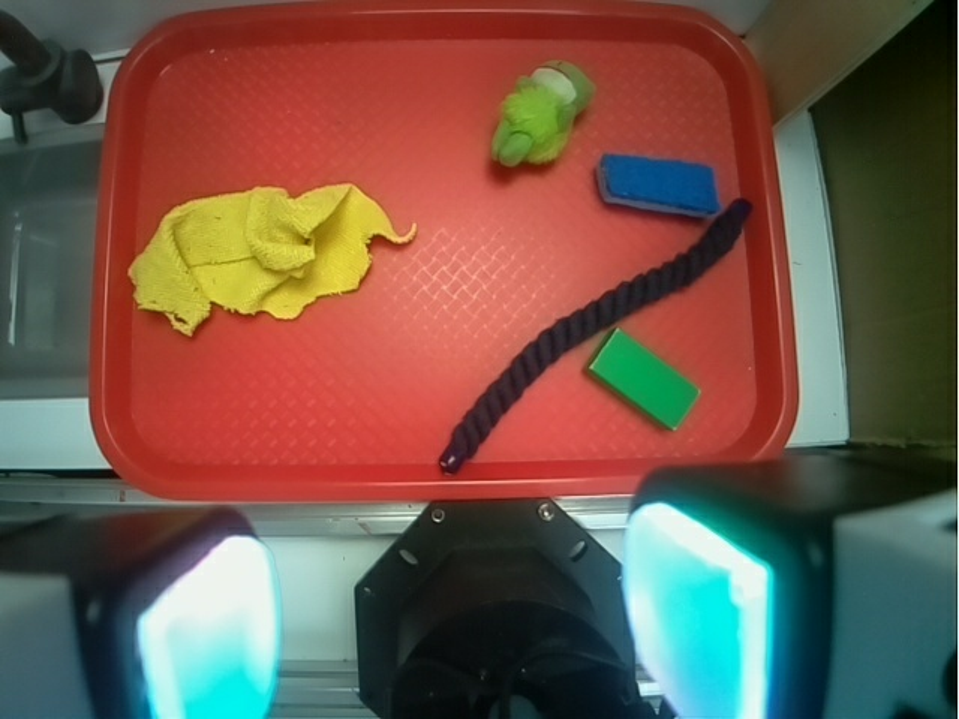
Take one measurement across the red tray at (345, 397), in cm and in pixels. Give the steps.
True size ≈ 40.7 cm
Edges: (98, 250), (784, 250)
Size in the image = 784 - 98 = 686 px
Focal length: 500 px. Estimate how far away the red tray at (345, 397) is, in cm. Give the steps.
Distance from the camera = focal length · true size / size in the image = 500 · 40.7 / 686 = 29.7 cm
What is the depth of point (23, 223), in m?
0.303
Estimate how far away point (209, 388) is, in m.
0.284
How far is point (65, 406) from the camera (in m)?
0.295
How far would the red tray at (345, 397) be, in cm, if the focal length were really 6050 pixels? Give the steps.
Distance from the camera = focal length · true size / size in the image = 6050 · 40.7 / 686 = 358.9 cm
